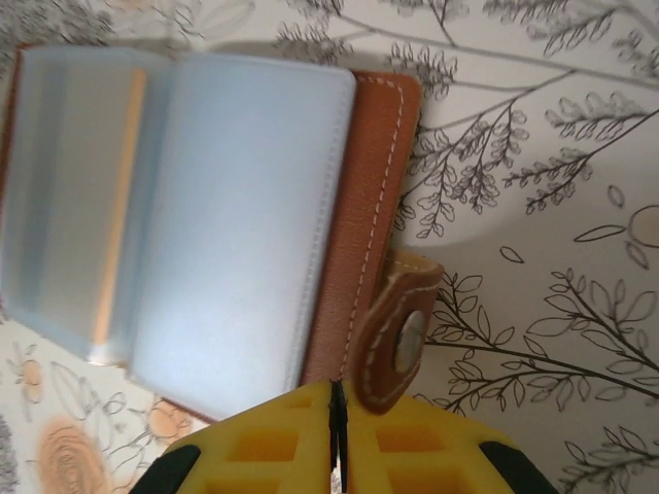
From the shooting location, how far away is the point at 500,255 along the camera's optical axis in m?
0.093

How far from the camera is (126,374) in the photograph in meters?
0.128

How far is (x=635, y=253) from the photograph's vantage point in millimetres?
83

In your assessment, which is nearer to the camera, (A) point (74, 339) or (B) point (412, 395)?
(B) point (412, 395)

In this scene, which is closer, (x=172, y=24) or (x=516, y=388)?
(x=516, y=388)

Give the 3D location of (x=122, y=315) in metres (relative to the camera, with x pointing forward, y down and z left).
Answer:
(0.123, 0.021, 0.065)

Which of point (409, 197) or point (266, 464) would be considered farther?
point (409, 197)

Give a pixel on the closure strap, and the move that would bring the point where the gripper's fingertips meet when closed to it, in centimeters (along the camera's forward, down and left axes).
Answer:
[396,334], offset (-0.2, -1.6, -1.3)

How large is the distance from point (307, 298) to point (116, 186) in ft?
0.236

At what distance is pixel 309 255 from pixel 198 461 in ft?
0.166

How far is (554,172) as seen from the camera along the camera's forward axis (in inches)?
3.47

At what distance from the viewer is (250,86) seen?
10.3 cm

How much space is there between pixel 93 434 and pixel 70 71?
128 mm

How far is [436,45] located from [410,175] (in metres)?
0.032

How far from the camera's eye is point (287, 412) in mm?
75

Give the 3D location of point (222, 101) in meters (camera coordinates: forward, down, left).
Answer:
(0.106, -0.039, 0.029)

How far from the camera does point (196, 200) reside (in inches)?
4.35

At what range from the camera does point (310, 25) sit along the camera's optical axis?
4.34 inches
